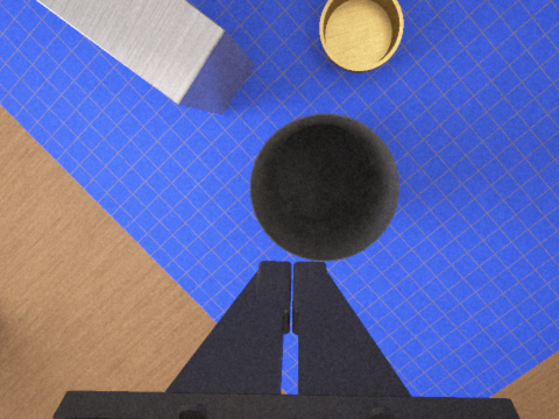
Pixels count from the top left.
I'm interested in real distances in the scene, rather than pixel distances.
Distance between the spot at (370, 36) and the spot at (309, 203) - 17.2 cm
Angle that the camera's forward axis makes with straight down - 13 deg
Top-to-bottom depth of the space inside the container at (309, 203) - 13.1 cm
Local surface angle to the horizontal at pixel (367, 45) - 0 deg
